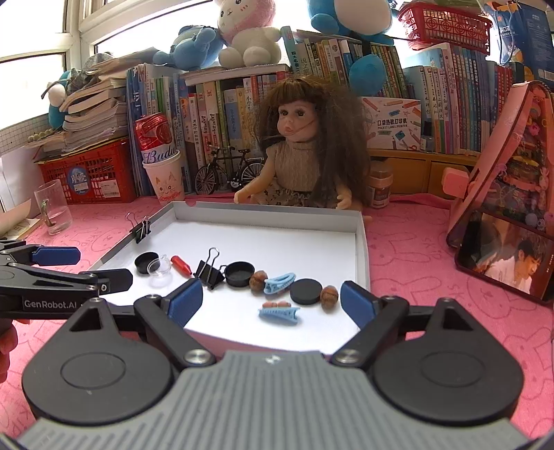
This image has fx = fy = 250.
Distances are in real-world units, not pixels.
Euclidean the point at (x=368, y=27)–the point at (x=356, y=122) ... 0.266 metres.
the point at (x=461, y=226) range from camera ... 0.270 metres.
more distant of the point at (x=251, y=100) / the point at (x=356, y=122) ... The point at (x=251, y=100).
spatial distance the point at (x=251, y=100) to the point at (x=461, y=226) ... 0.419 metres.
the point at (x=368, y=27) distance from lens ... 0.389 metres.
measured depth of the point at (x=234, y=105) ... 0.476 metres.
camera depth of the point at (x=71, y=157) ... 0.487 metres.
